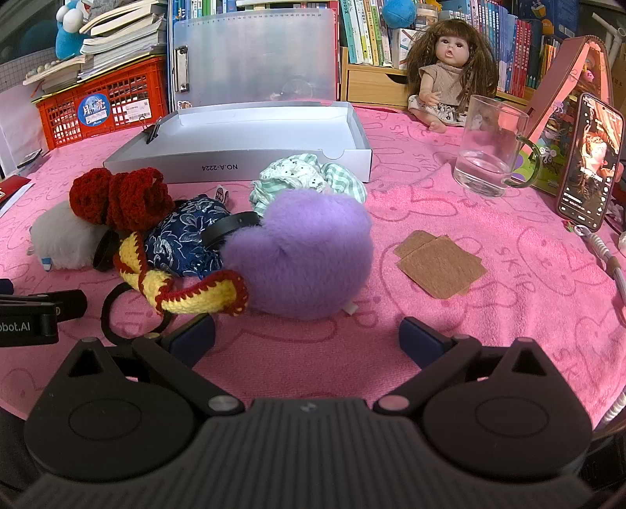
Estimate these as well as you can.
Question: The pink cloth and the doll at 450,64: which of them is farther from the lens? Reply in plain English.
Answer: The farther one is the doll.

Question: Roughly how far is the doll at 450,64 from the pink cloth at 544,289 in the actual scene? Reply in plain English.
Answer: About 454 millimetres.

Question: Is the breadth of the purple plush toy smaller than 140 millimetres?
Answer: Yes.

